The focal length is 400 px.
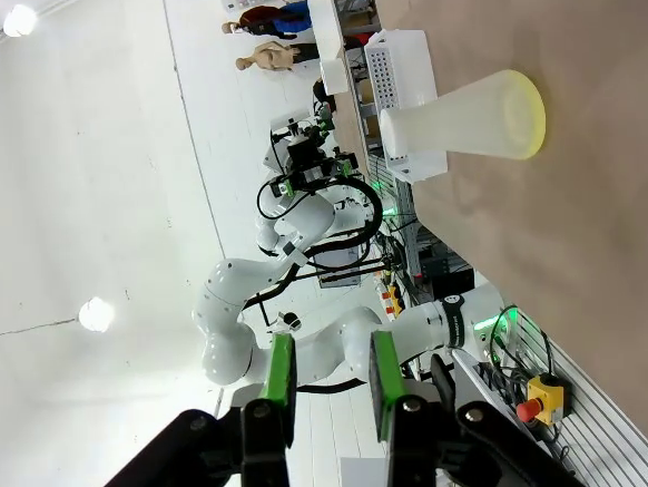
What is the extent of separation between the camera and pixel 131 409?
3403 mm

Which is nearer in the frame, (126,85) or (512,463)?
(512,463)

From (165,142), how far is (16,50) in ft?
8.046

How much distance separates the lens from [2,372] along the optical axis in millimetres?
3330

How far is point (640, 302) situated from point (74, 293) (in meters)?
5.538

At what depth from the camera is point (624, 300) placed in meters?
0.296

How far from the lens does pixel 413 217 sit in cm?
196.3

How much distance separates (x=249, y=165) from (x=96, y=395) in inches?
121.38

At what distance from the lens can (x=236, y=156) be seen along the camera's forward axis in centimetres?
443.7

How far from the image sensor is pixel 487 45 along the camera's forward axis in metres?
0.447

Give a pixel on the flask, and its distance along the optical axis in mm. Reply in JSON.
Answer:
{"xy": [471, 123], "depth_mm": 341}

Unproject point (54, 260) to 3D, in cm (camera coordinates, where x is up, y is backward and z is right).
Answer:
(-19.8, -432.4, -344.3)

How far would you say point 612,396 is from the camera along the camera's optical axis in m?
0.316

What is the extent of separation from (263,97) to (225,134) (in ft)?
1.970

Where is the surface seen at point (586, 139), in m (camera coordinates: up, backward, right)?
(0.098, -0.313, 0.246)

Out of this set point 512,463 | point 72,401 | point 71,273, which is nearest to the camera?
point 512,463

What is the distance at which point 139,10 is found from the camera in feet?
12.184
